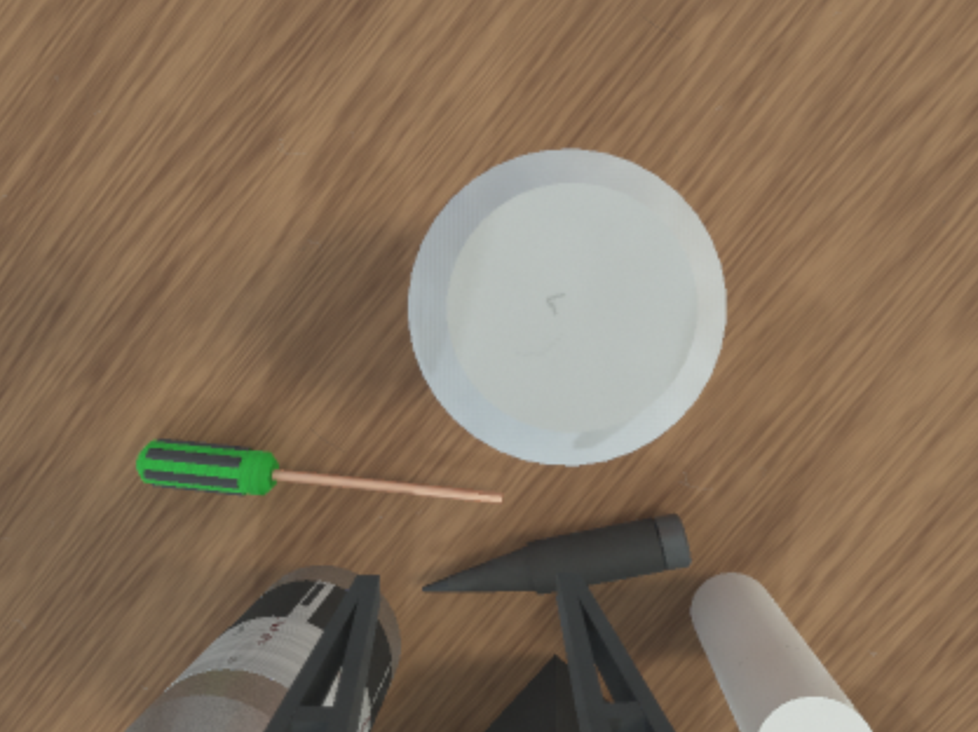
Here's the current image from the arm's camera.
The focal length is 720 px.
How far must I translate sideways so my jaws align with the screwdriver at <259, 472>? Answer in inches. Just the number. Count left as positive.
+3
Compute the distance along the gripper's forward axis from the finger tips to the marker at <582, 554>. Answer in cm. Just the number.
11
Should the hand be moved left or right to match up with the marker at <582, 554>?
right
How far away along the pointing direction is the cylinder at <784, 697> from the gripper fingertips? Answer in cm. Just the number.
4
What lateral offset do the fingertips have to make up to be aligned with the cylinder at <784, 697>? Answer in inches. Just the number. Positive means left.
-3
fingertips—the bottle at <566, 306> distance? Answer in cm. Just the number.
5
